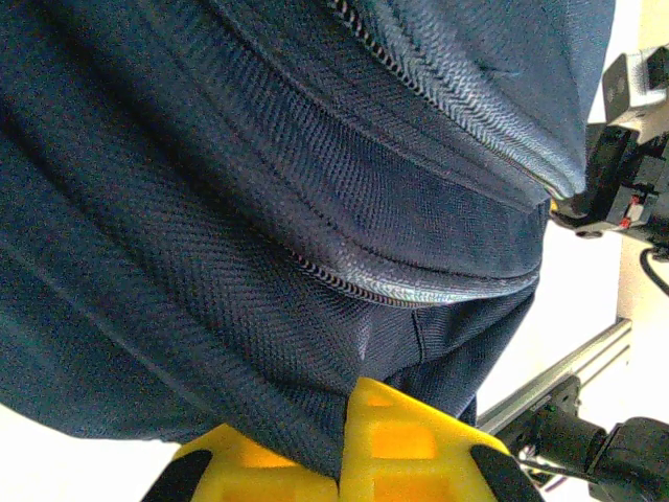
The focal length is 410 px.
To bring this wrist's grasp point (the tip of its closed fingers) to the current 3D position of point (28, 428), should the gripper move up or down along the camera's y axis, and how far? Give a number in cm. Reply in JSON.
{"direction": "down", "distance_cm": 4.4}

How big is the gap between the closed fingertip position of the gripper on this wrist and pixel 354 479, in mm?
37

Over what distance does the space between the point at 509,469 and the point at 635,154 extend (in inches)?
10.67

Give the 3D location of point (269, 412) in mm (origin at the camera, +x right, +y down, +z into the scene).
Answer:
(-10, 24, 62)

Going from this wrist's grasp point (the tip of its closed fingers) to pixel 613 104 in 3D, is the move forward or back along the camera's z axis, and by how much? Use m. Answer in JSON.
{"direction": "forward", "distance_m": 0.201}

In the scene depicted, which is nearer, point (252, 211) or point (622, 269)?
point (252, 211)

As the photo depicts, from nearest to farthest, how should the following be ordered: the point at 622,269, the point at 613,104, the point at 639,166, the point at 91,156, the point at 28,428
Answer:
the point at 91,156 < the point at 28,428 < the point at 639,166 < the point at 613,104 < the point at 622,269

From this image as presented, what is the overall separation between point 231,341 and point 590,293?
23.63 inches

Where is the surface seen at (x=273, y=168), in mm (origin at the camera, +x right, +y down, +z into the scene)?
(-9, -13, 63)

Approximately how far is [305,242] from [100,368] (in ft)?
0.163

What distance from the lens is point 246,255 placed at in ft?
0.216

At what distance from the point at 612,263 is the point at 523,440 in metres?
0.292

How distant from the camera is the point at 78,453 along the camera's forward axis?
193 mm

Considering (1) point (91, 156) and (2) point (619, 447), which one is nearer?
(1) point (91, 156)

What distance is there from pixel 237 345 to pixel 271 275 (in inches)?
0.49

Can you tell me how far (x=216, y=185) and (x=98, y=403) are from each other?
5.7 cm

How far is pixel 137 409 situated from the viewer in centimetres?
8.6

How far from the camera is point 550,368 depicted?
0.498 m

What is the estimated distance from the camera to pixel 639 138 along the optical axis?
11.02 inches

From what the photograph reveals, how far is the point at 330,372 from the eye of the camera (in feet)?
0.248

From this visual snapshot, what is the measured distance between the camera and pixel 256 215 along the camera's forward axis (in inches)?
2.54

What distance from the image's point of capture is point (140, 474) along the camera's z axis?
0.696ft

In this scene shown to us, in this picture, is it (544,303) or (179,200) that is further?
(544,303)

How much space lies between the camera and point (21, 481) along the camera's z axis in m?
0.181

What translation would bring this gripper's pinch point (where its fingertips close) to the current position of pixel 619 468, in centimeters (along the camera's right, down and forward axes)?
(27.2, 17.4, 29.8)

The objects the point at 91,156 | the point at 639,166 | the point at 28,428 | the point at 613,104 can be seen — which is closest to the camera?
the point at 91,156

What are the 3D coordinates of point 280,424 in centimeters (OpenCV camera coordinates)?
(-0.8, 2.6, 6.2)
